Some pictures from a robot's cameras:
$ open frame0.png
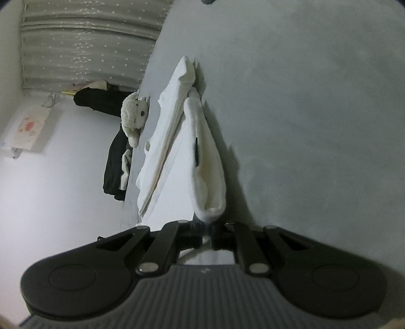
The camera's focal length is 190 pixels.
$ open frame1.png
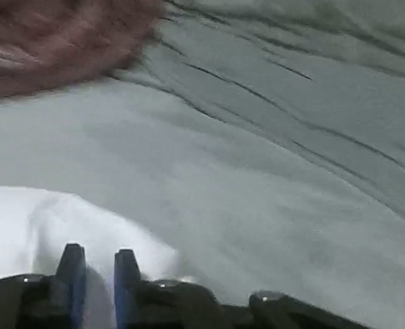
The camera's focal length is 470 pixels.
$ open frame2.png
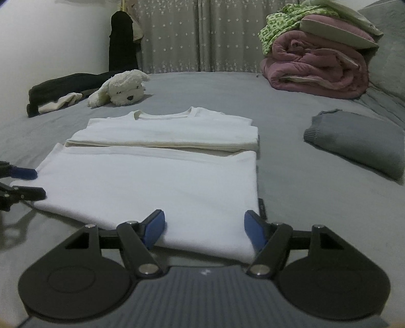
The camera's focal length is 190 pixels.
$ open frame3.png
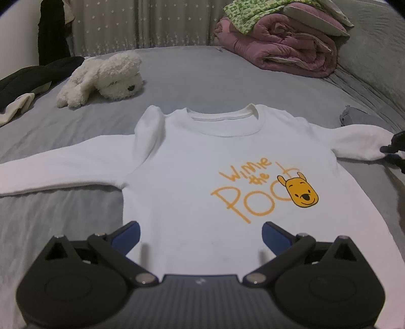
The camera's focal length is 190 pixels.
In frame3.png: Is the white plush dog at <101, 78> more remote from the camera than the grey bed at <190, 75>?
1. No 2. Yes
1
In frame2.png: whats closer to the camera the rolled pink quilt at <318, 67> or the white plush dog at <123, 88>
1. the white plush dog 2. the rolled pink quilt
1
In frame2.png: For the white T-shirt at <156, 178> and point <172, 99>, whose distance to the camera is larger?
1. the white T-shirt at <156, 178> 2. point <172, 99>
2
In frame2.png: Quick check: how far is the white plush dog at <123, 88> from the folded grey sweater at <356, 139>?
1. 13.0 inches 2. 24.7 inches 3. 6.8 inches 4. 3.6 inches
2
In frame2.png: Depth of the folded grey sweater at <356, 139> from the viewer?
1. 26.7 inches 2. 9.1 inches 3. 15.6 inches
2
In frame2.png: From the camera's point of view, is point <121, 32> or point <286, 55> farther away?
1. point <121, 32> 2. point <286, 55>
1
